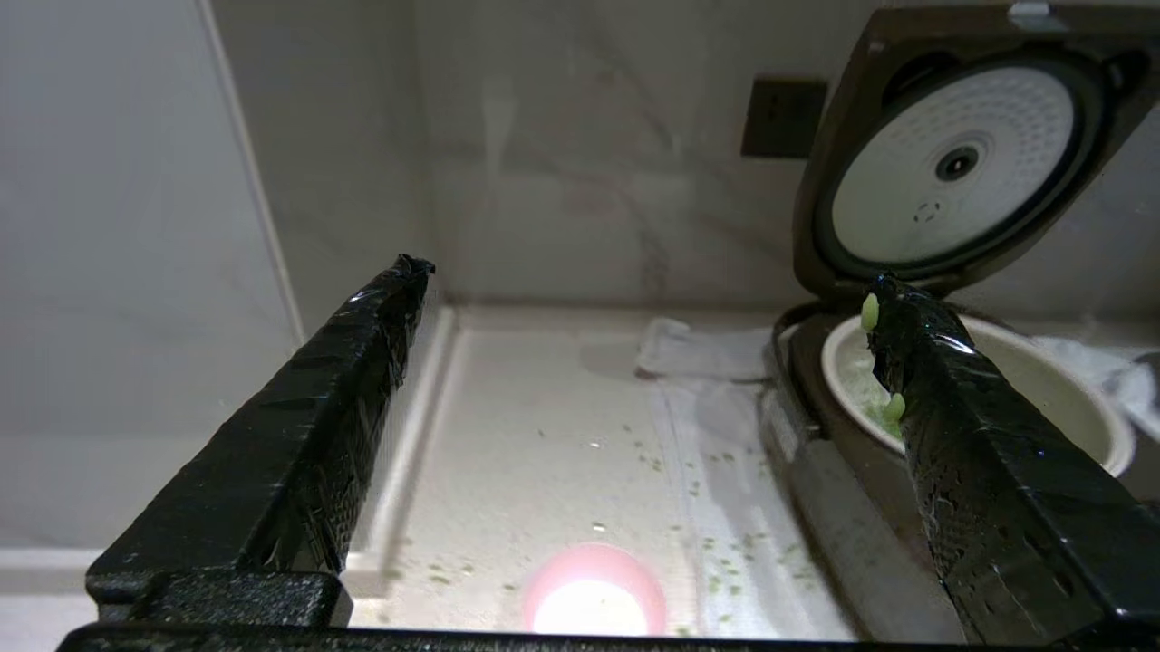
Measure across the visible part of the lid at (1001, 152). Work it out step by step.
Actual size ≈ 26.5 cm
Edge pixels: (812, 152), (1113, 152)
Size in the image = 1113 - 812 = 301 px
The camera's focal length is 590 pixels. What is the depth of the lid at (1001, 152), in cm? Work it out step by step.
Distance = focal length × actual size / size in the image = 590 × 26.5 / 301 = 51.9 cm
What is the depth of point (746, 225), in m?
0.79
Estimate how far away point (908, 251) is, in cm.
58.5
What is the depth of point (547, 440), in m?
0.69
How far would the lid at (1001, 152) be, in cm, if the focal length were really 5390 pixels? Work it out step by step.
Distance = focal length × actual size / size in the image = 5390 × 26.5 / 301 = 474.5 cm
